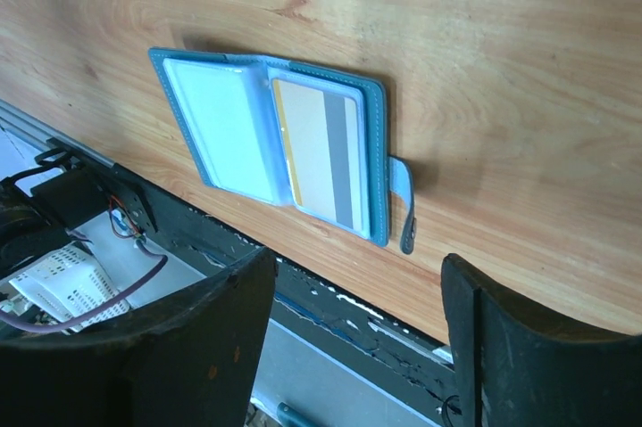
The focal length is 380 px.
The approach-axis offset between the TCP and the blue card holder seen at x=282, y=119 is nine centimetres.
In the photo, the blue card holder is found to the left of the gripper.
